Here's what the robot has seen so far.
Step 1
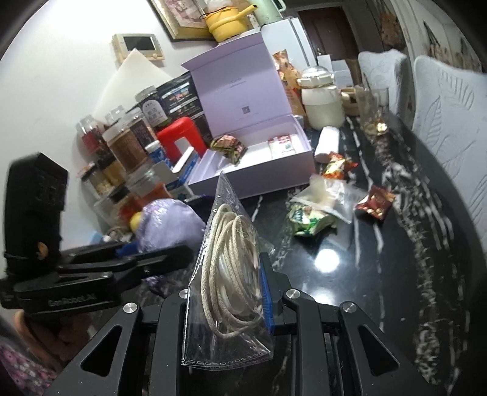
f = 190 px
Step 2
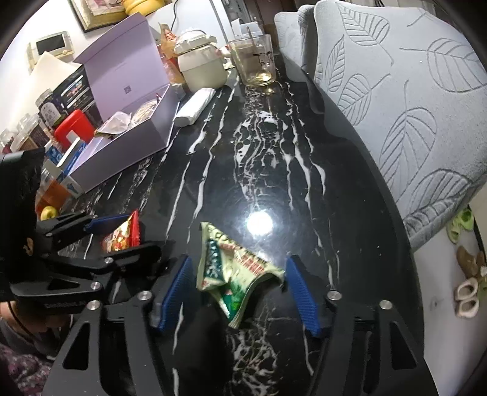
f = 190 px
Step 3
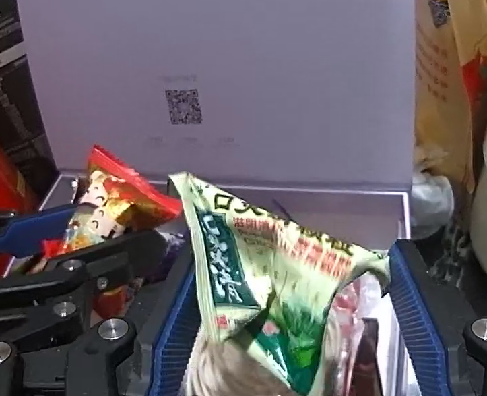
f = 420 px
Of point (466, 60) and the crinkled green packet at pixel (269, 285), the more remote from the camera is point (466, 60).
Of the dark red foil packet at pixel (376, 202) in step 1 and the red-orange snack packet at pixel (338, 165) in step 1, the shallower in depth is the dark red foil packet.
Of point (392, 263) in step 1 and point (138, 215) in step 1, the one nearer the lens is point (392, 263) in step 1.
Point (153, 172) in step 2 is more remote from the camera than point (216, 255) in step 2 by 12.0 centimeters.
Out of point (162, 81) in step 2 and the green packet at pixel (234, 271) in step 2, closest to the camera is the green packet at pixel (234, 271) in step 2.
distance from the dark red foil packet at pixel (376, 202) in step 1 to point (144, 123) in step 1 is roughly 44.8 centimeters
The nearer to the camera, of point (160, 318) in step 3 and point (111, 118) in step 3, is point (160, 318) in step 3.
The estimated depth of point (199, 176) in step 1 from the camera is 37.2 centimeters.
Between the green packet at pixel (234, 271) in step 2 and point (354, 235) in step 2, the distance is 9.4 centimeters.
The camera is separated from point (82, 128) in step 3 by 23.7 centimeters.
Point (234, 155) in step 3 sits 21.0 centimeters from the camera.
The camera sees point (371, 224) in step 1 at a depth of 19.3 centimeters.
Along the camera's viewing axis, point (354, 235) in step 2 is 12.3 centimeters out.
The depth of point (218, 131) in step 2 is 25.3 centimeters.
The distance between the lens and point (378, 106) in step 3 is 17.2 centimeters.
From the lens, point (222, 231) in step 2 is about 15.8 centimeters away.
